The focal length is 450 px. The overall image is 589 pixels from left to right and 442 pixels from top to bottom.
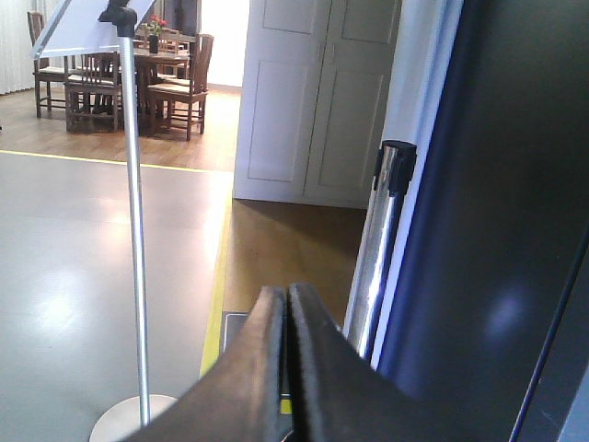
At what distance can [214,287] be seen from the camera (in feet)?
6.48

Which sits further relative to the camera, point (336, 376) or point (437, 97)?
point (437, 97)

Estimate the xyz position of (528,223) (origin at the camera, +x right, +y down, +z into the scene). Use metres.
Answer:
(0.403, 0.039, 0.752)

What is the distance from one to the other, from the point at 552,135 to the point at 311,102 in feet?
7.53

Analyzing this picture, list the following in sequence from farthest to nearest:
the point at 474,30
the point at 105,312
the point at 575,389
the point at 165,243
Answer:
the point at 165,243 → the point at 105,312 → the point at 474,30 → the point at 575,389

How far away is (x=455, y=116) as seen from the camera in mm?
1031

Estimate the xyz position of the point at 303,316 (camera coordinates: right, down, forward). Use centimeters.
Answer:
(0.4, 2.5, 9.7)

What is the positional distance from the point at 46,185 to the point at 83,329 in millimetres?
1607

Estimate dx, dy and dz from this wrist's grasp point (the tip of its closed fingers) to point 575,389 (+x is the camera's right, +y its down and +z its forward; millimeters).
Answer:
(399, 230, 502)

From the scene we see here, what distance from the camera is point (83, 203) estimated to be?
8.701 ft

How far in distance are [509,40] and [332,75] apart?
2119 millimetres

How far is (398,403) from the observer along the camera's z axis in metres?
0.07

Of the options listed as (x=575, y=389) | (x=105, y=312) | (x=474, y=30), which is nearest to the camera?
(x=575, y=389)

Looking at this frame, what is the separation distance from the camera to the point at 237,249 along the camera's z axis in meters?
2.35

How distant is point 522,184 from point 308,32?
2.25 metres

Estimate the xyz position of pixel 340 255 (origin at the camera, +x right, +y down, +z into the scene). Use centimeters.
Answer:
(30.6, 29.7, 242.1)

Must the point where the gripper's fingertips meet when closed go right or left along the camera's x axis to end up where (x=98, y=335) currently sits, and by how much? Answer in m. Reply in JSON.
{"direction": "left", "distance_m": 0.633}

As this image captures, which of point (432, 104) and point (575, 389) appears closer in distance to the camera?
point (575, 389)

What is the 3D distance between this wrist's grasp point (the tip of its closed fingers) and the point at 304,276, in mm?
2073

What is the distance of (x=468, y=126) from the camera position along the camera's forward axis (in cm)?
96.9

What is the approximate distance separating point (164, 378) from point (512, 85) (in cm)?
124.6

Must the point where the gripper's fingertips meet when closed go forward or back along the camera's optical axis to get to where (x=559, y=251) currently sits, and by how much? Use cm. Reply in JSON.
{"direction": "forward", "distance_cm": 55.5}

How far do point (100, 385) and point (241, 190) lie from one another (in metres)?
1.88

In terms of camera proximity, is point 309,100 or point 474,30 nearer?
point 474,30

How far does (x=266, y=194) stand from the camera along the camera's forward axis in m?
3.13

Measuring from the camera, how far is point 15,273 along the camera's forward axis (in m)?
1.87

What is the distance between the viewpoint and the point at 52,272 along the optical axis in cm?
191.4
